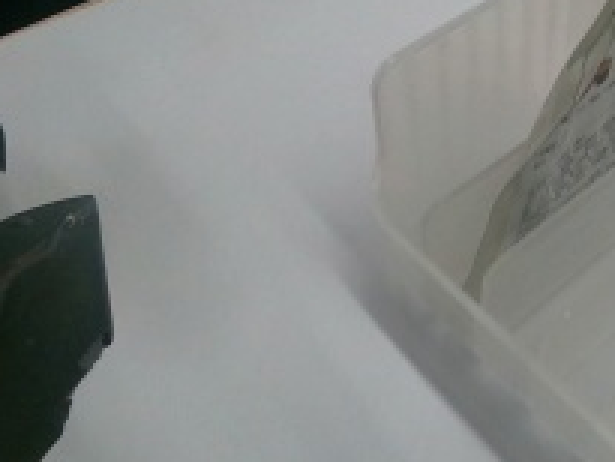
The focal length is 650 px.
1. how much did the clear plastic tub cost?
Can't tell its price from the photo.
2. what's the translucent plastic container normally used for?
holding or storing items
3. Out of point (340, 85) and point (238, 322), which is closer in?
point (238, 322)
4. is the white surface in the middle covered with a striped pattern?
No, it's plain white.
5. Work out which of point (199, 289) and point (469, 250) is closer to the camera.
point (469, 250)
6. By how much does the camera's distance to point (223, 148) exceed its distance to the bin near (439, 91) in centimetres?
9.9 cm
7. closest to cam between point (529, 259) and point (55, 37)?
point (529, 259)
